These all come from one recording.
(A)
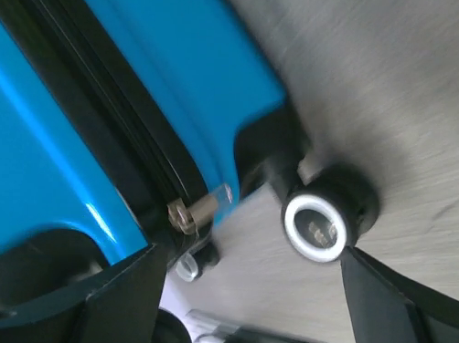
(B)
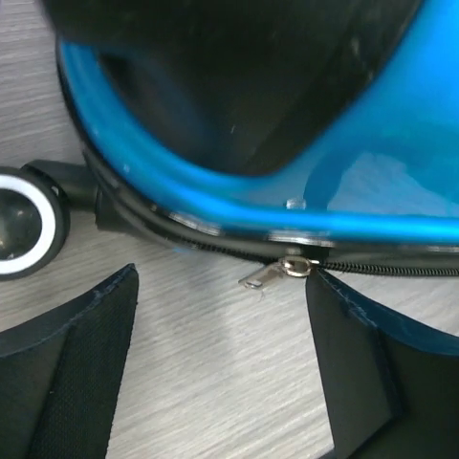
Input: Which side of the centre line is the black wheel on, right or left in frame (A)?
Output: Right
